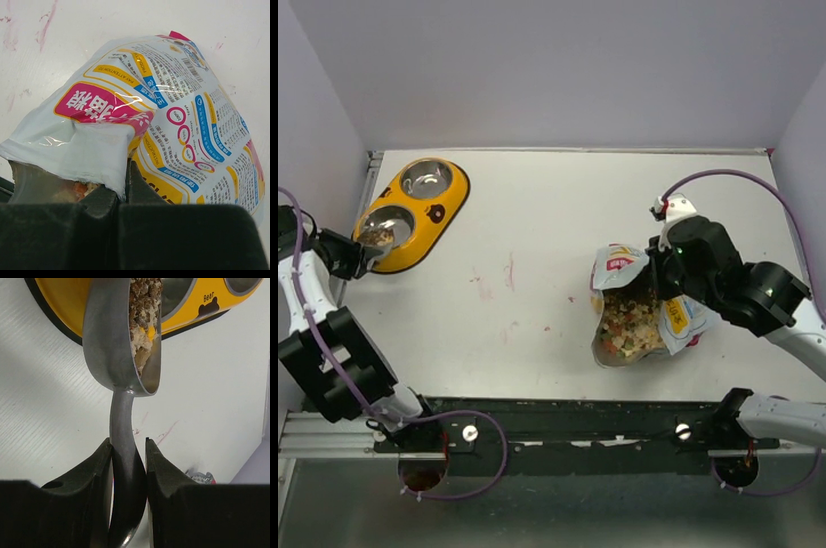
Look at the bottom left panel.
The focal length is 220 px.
Where along the depth axis is point column 159, row 432, counting from the camera in centimeters?
Around 42.4 cm.
Find the real distance, not the image one, between point column 67, row 421 and point column 11, row 427. Give it in centimeters.
~6.4 cm
Of point column 67, row 421 and the scoop at pixel column 121, row 340, which lies nearer to the camera?
The scoop at pixel column 121, row 340.
Does point column 71, row 340 appear closer to the camera than point column 153, row 357 in this picture?
nope
In terms of depth, which comes first from the camera: point column 31, row 401 or point column 112, row 462?
Looks like point column 112, row 462.
